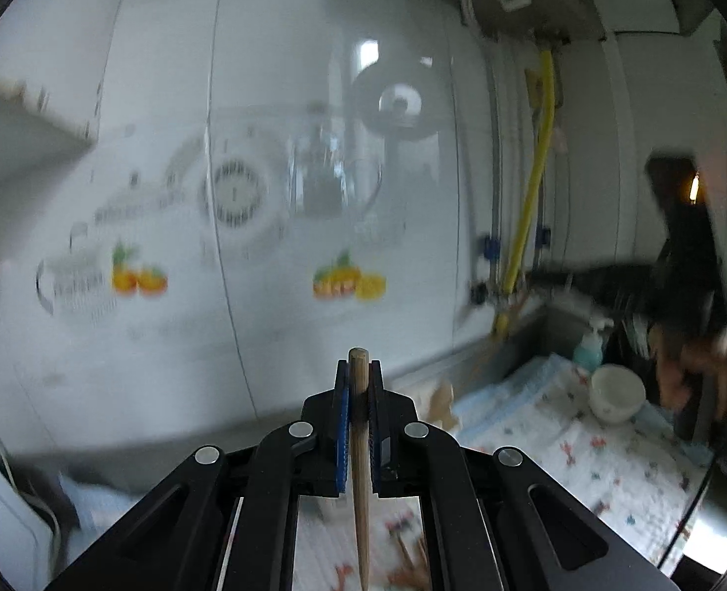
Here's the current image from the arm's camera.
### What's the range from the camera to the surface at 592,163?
Approximately 17.6 inches

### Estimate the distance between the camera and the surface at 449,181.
Approximately 15.8 inches

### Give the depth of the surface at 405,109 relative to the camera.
Approximately 13.3 inches

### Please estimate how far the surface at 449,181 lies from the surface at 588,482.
Approximately 19.7 inches

